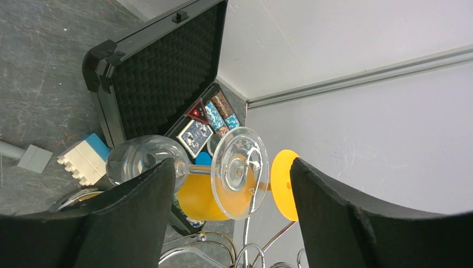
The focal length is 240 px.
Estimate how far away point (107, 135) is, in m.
0.36
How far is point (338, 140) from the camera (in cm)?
66.0
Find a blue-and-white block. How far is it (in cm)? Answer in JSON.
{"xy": [82, 159], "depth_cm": 37.6}
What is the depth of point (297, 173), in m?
0.13
